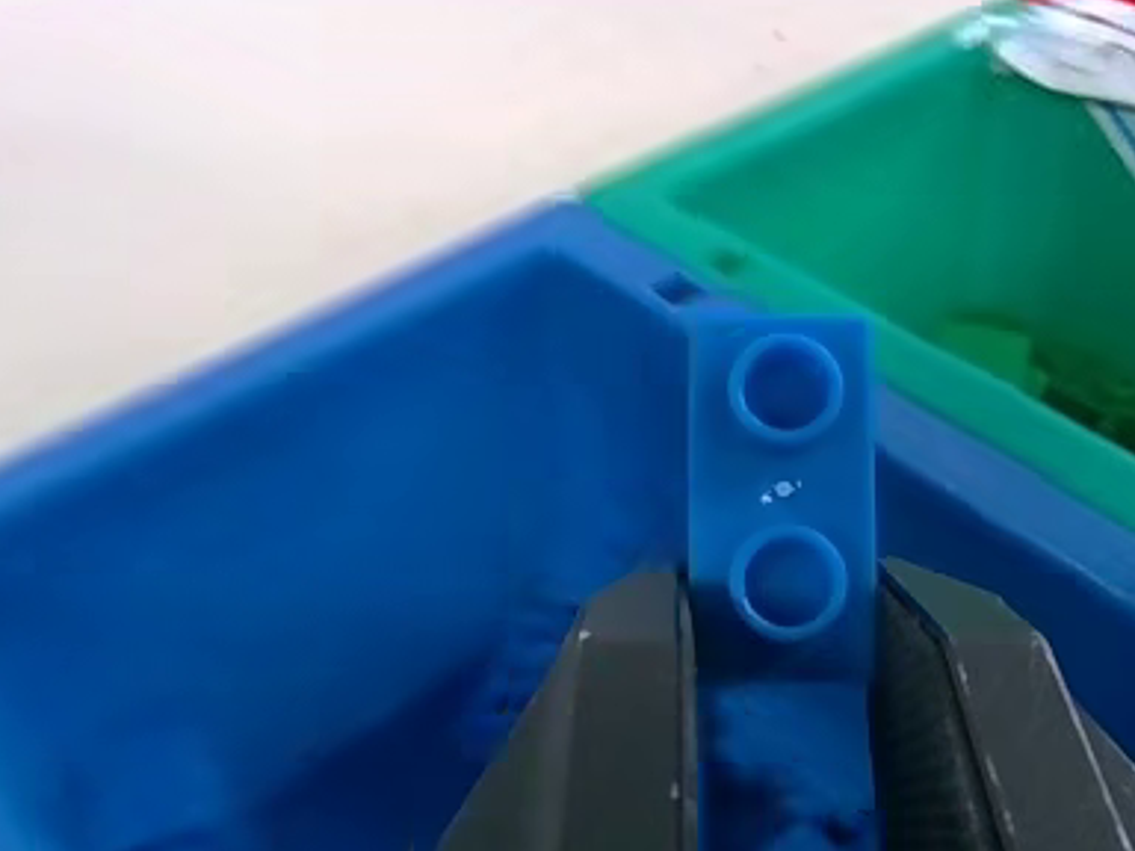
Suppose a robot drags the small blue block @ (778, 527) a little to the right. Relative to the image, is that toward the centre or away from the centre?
Away from the centre

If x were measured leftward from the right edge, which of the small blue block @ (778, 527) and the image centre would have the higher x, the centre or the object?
The centre

